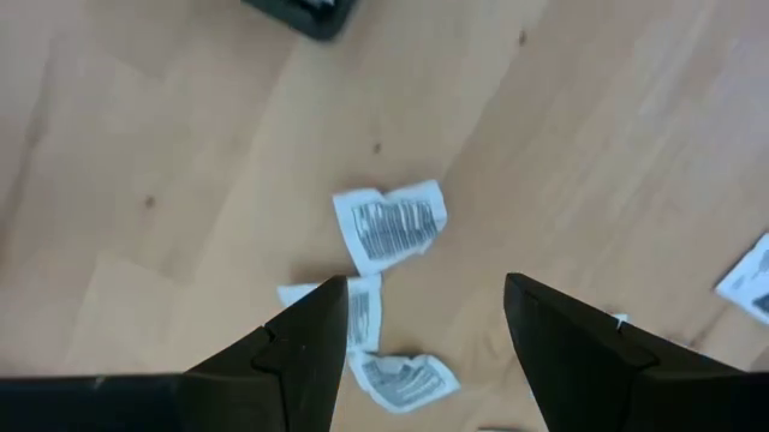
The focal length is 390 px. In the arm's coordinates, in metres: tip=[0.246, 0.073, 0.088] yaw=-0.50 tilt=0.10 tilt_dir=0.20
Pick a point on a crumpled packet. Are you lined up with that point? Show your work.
Crumpled packet: at (389, 226)
Where the gripper would land: (394, 208)
Offset right in the image ~ -0.002 m
Offset up in the image ~ -0.009 m
Image right, in the arm's axes = (cos(yaw), sin(yaw)) = (cos(-0.50), sin(-0.50)) = (0.878, -0.479)
Image up, in the arm's axes = (-sin(yaw), cos(yaw)) = (0.479, 0.878)
Move = offset right * image right + offset up * image up = -0.002 * (0.878, -0.479) + (-0.009) * (0.479, 0.878) = (-0.006, -0.007) m
New position = tip + move = (0.246, 0.073) + (-0.006, -0.007) = (0.240, 0.066) m
Distance to move = sqrt((-0.006)**2 + (-0.007)**2) = 0.009 m
Lined up (within 0.02 m)? 0.009 < 0.02, so yes
